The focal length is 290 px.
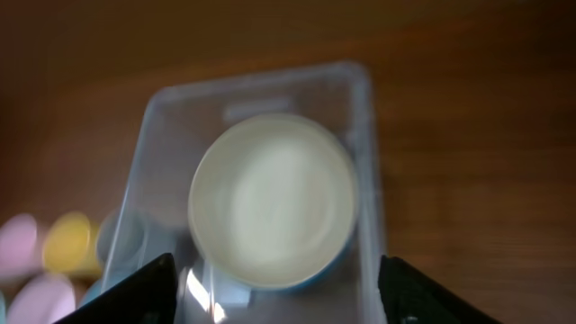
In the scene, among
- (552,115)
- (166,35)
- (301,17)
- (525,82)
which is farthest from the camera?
(166,35)

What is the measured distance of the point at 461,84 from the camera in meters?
0.430

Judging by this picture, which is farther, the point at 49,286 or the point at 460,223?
the point at 49,286

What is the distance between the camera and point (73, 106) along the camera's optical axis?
0.627 metres

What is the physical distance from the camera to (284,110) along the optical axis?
0.381m

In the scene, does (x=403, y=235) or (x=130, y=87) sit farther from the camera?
(x=130, y=87)

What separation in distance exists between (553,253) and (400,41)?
361 millimetres

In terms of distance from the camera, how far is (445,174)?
15.01 inches

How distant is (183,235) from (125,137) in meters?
0.247

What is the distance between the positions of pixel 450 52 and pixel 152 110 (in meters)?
0.451

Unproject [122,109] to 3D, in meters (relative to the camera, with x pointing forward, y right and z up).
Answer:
(0.585, -0.328, 0.104)

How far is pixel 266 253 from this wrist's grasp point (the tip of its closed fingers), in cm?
30.1

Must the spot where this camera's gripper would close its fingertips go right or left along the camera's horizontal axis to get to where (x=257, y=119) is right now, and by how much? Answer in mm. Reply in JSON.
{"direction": "left", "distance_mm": 34}

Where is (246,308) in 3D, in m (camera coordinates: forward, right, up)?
(0.370, -0.050, -0.188)

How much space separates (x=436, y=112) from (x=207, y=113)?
325 mm

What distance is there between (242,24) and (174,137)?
0.821 ft

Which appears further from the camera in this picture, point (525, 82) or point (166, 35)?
point (166, 35)

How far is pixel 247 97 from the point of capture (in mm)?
365

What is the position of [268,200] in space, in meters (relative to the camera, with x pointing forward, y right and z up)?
(0.397, -0.023, -0.053)

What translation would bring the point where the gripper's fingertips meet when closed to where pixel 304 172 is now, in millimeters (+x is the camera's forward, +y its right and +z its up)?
(288, 25, 20)

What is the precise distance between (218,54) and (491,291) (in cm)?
56.6

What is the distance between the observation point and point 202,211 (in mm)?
362

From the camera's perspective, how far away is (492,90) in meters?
0.414

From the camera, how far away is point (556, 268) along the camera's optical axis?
31.1 cm

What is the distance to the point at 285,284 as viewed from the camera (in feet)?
1.079

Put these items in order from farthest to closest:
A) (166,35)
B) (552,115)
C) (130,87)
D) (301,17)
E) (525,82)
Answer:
1. (130,87)
2. (166,35)
3. (301,17)
4. (525,82)
5. (552,115)

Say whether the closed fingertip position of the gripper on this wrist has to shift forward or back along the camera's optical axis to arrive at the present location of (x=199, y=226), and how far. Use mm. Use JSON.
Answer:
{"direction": "forward", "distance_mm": 257}
